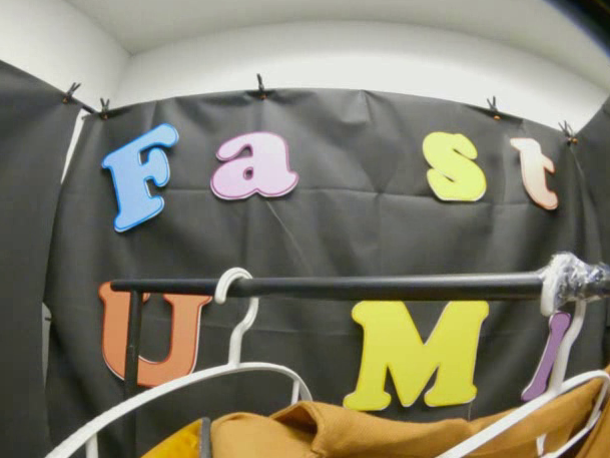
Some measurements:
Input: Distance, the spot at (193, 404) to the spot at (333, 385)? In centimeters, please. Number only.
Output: 30
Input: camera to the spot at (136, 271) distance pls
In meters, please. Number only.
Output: 0.69
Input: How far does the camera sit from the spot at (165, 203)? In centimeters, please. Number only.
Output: 74
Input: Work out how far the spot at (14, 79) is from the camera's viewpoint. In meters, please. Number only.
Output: 0.53
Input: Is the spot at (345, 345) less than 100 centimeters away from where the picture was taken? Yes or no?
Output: yes
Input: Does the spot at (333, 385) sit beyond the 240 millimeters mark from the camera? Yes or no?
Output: yes
